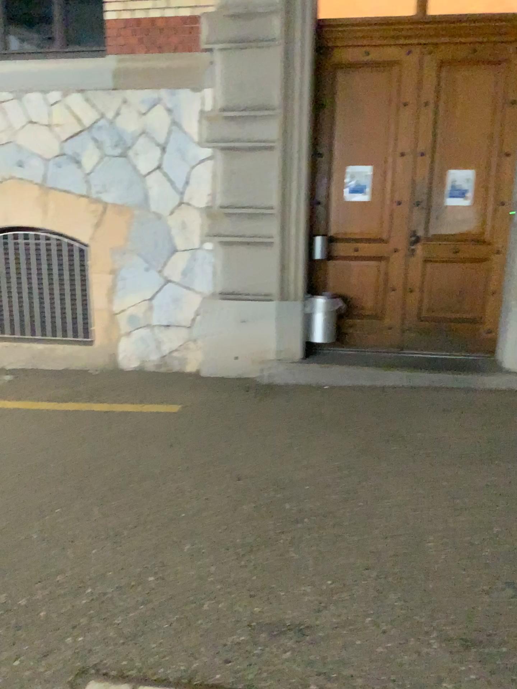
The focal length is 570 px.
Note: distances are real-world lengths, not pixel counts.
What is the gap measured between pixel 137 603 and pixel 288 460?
57.3 inches

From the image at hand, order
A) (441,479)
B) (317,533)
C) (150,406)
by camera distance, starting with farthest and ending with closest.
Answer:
1. (150,406)
2. (441,479)
3. (317,533)

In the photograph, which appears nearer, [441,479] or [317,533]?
[317,533]

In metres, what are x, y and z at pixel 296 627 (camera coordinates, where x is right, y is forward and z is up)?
(0.15, 2.16, -1.10)

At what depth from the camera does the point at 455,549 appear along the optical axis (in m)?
2.61

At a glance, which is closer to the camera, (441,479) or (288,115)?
(441,479)

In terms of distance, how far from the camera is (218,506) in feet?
9.97

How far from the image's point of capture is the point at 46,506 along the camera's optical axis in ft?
10.1

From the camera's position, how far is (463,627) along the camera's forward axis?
2139 mm

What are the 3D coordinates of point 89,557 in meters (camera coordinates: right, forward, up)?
(-0.77, 2.63, -1.01)

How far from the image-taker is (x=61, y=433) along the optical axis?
4.07 meters

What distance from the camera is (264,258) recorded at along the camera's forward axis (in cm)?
499

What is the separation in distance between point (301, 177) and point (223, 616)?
11.7 ft

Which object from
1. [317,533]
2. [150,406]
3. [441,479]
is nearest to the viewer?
[317,533]

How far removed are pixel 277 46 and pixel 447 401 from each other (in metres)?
3.14

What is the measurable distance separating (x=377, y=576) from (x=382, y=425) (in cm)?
171

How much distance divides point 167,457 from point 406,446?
5.05 feet

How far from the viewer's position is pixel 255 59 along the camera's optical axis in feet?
15.7

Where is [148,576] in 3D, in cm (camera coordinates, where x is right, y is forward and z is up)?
(-47, 247, -103)

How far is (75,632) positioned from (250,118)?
13.2ft

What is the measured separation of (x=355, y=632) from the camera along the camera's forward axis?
2.13 meters

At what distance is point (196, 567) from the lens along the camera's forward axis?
8.28 feet
